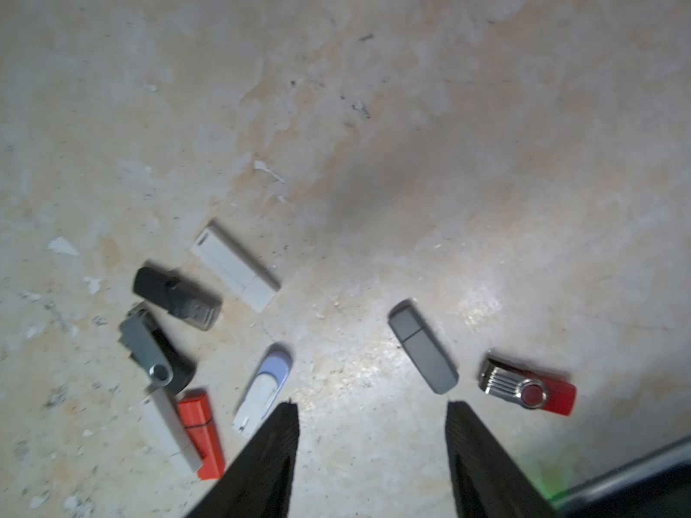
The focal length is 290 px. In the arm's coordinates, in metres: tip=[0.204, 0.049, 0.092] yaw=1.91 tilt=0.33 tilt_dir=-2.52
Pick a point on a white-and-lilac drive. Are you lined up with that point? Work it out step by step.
White-and-lilac drive: pixel (265, 388)
Spot straight below the gripper: (372, 318)
Error right in the image ~ -0.067 m
Error up in the image ~ -0.043 m
Image right, in the arm's axes = (cos(yaw), sin(yaw)) = (cos(1.91), sin(1.91)) = (-0.333, 0.943)
Image up, in the arm's axes = (-sin(yaw), cos(yaw)) = (-0.943, -0.333)
Move = error right * image right + error up * image up = -0.067 * (-0.333, 0.943) + (-0.043) * (-0.943, -0.333) = (0.063, -0.049) m
Target = tip + move = (0.204, 0.049) + (0.063, -0.049) = (0.267, 0.000) m
Length of the move = sqrt(0.063**2 + (-0.049)**2) = 0.080 m
Lined up (within 0.02 m)? 0.080 >= 0.02, so no
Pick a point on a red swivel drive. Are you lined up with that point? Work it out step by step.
Red swivel drive: pixel (527, 390)
Spot straight below the gripper: (372, 318)
Error right in the image ~ 0.094 m
Error up in the image ~ -0.035 m
Image right, in the arm's axes = (cos(yaw), sin(yaw)) = (cos(1.91), sin(1.91)) = (-0.333, 0.943)
Image up, in the arm's axes = (-sin(yaw), cos(yaw)) = (-0.943, -0.333)
Move = error right * image right + error up * image up = 0.094 * (-0.333, 0.943) + (-0.035) * (-0.943, -0.333) = (0.002, 0.100) m
Target = tip + move = (0.204, 0.049) + (0.002, 0.100) = (0.206, 0.149) m
Length of the move = sqrt(0.002**2 + 0.100**2) = 0.100 m
Lined up (within 0.02 m)? 0.100 >= 0.02, so no
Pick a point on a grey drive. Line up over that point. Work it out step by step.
Grey drive: pixel (421, 346)
Spot straight below the gripper: (372, 318)
Error right in the image ~ 0.030 m
Error up in the image ~ -0.013 m
Image right, in the arm's axes = (cos(yaw), sin(yaw)) = (cos(1.91), sin(1.91)) = (-0.333, 0.943)
Image up, in the arm's axes = (-sin(yaw), cos(yaw)) = (-0.943, -0.333)
Move = error right * image right + error up * image up = 0.030 * (-0.333, 0.943) + (-0.013) * (-0.943, -0.333) = (0.002, 0.033) m
Target = tip + move = (0.204, 0.049) + (0.002, 0.033) = (0.206, 0.082) m
Length of the move = sqrt(0.002**2 + 0.033**2) = 0.033 m
Lined up before moving (within 0.02 m)? 0.033 >= 0.02, so no
